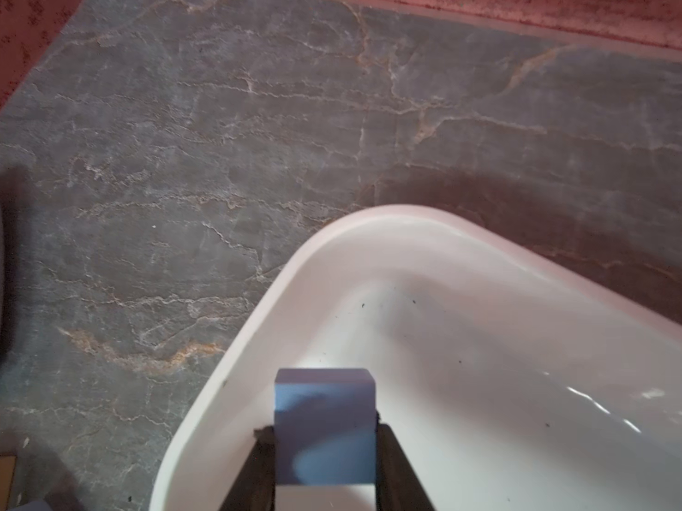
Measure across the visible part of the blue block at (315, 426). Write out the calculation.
Physical size ≈ 2.9 cm
Edge pixels: (274, 426), (375, 427)
Apparent size = √((375 - 274)² + (427 - 426)²) = 101 px
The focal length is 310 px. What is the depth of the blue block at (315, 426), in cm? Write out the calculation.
Depth = focal length · physical size / apparent size = 310 · 2.9 / 101 = 8.9 cm
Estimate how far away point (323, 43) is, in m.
0.239
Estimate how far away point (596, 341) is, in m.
0.111
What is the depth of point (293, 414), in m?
0.090
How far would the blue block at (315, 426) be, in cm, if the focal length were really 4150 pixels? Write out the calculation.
Depth = focal length · physical size / apparent size = 4150 · 2.9 / 101 = 119.2 cm
